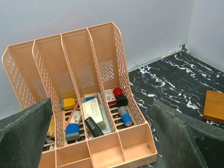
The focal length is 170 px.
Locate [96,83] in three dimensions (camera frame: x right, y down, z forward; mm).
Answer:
(-57, -3, 639)

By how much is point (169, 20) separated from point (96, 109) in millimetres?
529

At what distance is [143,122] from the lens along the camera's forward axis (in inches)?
18.35

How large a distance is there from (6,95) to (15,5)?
31.9 centimetres

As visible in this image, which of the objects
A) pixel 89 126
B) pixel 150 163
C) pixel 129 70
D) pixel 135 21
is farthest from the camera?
pixel 129 70

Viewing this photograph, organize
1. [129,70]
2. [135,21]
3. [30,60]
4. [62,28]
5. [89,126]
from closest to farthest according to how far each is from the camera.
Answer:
[89,126], [30,60], [62,28], [135,21], [129,70]

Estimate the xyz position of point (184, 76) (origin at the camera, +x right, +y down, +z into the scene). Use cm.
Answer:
(29.7, -3.2, 70.3)

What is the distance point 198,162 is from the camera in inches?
3.03

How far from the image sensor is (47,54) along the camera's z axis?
1.704ft

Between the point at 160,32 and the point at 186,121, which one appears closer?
the point at 186,121

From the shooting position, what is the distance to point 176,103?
597 millimetres

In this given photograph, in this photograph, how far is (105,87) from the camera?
66.6 centimetres

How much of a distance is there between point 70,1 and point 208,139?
58.5 cm

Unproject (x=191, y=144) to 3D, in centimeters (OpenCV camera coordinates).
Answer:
(3.8, 2.9, 8.3)

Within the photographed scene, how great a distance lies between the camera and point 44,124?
128 millimetres

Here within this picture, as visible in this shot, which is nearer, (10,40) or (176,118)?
(176,118)

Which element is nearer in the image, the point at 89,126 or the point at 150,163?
the point at 150,163

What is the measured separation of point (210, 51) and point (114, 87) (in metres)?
0.470

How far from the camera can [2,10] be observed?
1.551ft

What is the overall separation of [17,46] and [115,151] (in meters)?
0.410

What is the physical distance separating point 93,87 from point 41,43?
9.84 inches

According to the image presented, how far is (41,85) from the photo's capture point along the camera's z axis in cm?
58.4

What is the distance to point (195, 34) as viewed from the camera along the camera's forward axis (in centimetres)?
82.5
